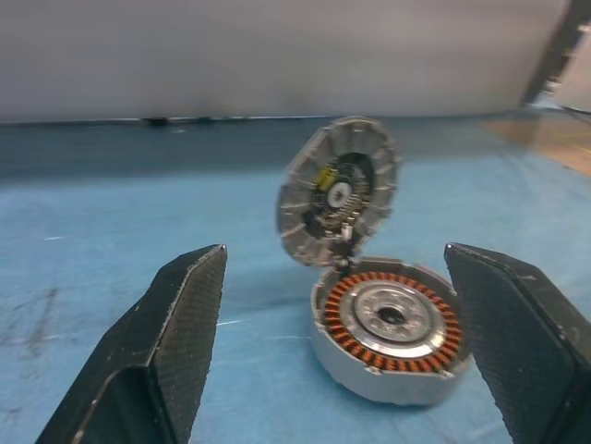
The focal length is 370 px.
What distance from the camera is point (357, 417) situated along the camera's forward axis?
18.0 cm

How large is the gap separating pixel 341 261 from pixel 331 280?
0.01 metres

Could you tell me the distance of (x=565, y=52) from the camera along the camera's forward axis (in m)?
0.75

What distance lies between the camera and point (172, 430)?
2.69 inches

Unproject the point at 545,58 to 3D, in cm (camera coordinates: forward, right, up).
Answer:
(73.6, 50.2, 33.7)

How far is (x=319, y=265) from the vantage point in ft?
0.77

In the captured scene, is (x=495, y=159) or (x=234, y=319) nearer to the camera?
(x=234, y=319)

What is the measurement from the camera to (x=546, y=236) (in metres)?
0.36

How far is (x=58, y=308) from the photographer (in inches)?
8.89

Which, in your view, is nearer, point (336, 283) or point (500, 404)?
point (500, 404)

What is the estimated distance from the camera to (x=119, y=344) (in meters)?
0.06

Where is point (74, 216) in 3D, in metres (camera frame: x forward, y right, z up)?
(0.319, -0.198, 0.006)

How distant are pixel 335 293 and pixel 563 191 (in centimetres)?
40.0

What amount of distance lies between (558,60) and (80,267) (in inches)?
36.61

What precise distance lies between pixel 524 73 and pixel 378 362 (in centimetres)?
78.7

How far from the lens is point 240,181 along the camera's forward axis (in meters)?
0.41

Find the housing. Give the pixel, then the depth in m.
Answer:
[389, 319], 0.211 m

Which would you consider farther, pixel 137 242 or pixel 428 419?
pixel 137 242
